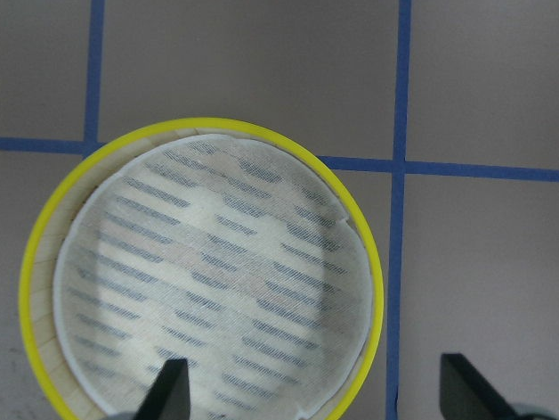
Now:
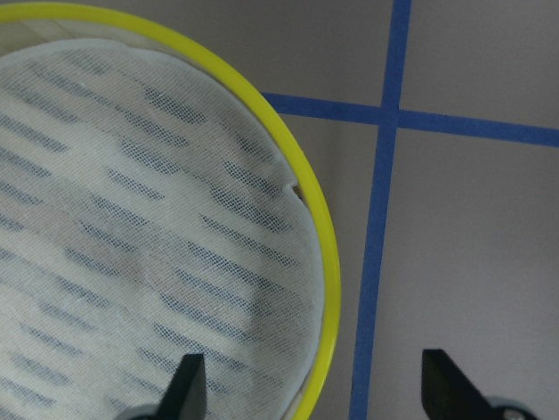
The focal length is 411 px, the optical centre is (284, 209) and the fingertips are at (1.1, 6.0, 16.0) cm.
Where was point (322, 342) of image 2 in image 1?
[374, 320]
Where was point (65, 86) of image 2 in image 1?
[188, 163]
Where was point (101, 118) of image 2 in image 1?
[213, 182]
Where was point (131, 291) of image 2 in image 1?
[238, 298]
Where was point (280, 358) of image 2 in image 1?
[341, 337]
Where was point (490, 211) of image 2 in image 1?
[476, 227]
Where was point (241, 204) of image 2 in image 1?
[308, 234]
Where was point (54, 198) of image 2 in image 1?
[183, 238]
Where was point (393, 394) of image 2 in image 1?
[416, 362]
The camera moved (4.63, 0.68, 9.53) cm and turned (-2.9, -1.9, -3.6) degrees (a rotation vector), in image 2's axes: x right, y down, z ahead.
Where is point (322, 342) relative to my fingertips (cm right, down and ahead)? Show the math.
Match in image 1: (374, 320)
Lens distortion: small
With the camera's turn undone = (374, 320) rotated by (2.9, 1.9, 3.6) degrees = (381, 305)
Parallax in x = 381 - 322 = 59 px
Pixels from centre = 381 - 284 = 97 px
Depth = (focal length * move right - pixels from centre * move ahead) / parallax = (411 * 4.63 - 97 * 9.53) / 59 = (1902.93 - 924.41) / 59 = 978.52 / 59 = 16.6 cm
Right of the camera = (x - centre x) * depth / focal length = (322 - 284) * 16.6 / 411 = 1.5 cm
Down from the camera = (y - centre y) * depth / focal length = (342 - 209) * 16.6 / 411 = 5.4 cm
From the fingertips = (right, down, depth) - fingertips = (1.5, 5.4, 16.6) - (1.1, 6.0, 16.0) = (0.4, -0.6, 0.6) cm
Between the fingers? maybe
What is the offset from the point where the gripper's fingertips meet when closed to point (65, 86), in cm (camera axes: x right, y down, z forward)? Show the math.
Match in image 1: (188, 163)
Lens distortion: small
With the camera's turn undone = (188, 163) rotated by (2.9, 1.9, 3.6) degrees = (205, 137)
Parallax in x = 205 - 65 = 140 px
Pixels from centre = 205 - 284 = -79 px
Depth = (focal length * move right - pixels from centre * move ahead) / parallax = (411 * 4.63 - (-79) * 9.53) / 140 = (1902.93 - (-752.87)) / 140 = 2655.8 / 140 = 19.0 cm
Right of the camera = (x - centre x) * depth / focal length = (65 - 284) * 19.0 / 411 = -10.1 cm
Down from the camera = (y - centre y) * depth / focal length = (86 - 209) * 19.0 / 411 = -5.7 cm
From the fingertips = (right, down, depth) - fingertips = (-10.1, -5.7, 19.0) - (1.1, 6.0, 16.0) = (-11.2, -11.7, 3.0) cm
Between the fingers? no
